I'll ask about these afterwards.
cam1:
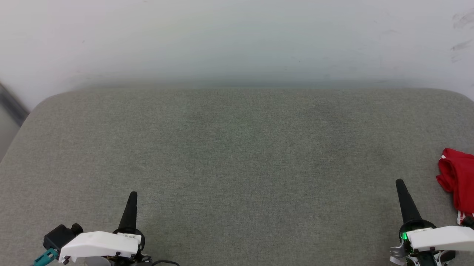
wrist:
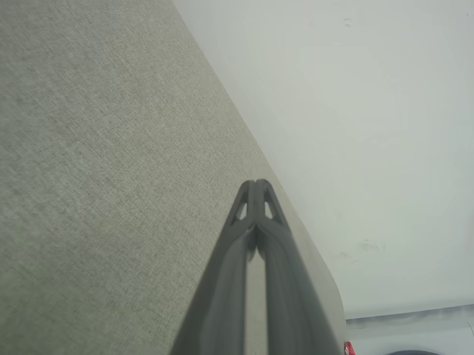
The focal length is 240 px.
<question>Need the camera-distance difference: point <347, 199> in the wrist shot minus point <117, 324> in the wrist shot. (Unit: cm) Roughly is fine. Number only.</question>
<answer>58</answer>
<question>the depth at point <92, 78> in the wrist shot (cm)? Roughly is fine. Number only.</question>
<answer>19</answer>
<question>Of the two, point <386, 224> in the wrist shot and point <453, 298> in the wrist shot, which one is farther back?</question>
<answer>point <453, 298> in the wrist shot</answer>
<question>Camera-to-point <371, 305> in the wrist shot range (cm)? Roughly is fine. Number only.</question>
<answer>108</answer>
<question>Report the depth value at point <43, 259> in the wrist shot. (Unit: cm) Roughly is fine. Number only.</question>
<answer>14</answer>
